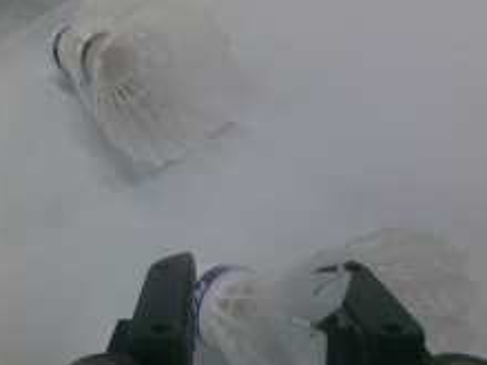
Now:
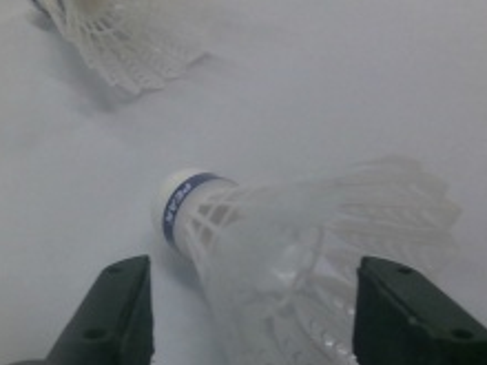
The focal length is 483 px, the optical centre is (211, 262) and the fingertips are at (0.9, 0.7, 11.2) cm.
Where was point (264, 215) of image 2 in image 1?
[281, 297]
